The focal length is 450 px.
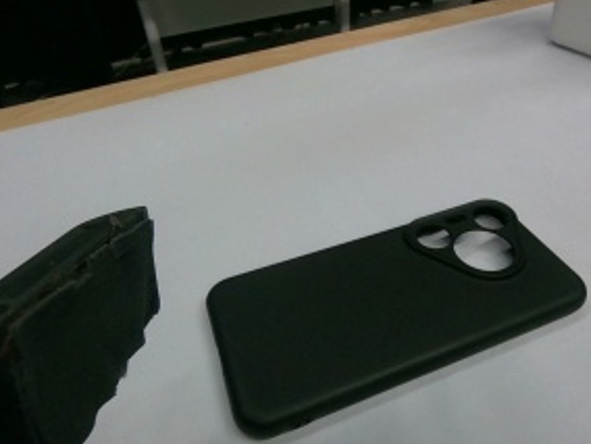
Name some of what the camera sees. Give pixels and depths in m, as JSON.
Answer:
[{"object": "black phone case", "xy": [394, 309], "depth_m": 0.195}]

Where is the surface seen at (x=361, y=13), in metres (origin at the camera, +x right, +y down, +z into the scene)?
(0.352, -1.114, 2.366)

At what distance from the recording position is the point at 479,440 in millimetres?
160

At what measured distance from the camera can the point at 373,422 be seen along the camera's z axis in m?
0.169

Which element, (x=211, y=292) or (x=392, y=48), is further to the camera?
(x=392, y=48)

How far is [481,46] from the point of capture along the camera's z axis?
439 millimetres

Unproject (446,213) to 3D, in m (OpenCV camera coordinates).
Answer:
(0.081, -0.004, 0.236)

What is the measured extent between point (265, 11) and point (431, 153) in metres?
1.623

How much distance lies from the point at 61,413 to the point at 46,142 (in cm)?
33.1

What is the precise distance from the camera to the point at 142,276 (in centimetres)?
8.5

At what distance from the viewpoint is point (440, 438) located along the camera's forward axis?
0.162m

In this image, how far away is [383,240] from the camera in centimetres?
22.7

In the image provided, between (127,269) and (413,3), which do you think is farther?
(413,3)

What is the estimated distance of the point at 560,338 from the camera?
187 millimetres

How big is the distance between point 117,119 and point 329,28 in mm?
2015

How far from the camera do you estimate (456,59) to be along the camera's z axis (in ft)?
1.376

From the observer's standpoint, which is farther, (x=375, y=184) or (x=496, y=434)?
(x=375, y=184)

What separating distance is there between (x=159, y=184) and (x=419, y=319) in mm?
189
